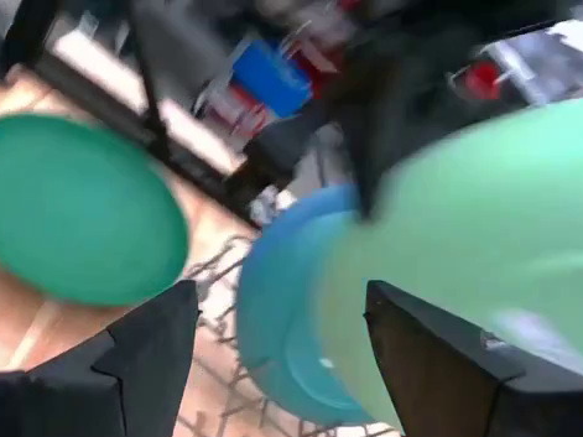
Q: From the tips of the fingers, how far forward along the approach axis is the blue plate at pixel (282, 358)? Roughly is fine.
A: Around 7 in to go.
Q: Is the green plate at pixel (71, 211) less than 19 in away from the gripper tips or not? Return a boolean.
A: True
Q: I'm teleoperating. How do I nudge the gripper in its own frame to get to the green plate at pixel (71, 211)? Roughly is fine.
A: You'd move 8 in left, 3 in down and 13 in forward.
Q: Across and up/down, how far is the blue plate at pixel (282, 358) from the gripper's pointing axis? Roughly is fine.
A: The in-plane displacement from the gripper axis to the blue plate at pixel (282, 358) amounts to 1 in right and 7 in down.
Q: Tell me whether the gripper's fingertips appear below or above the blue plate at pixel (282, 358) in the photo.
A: In the photo, the gripper's fingertips are above the blue plate at pixel (282, 358).
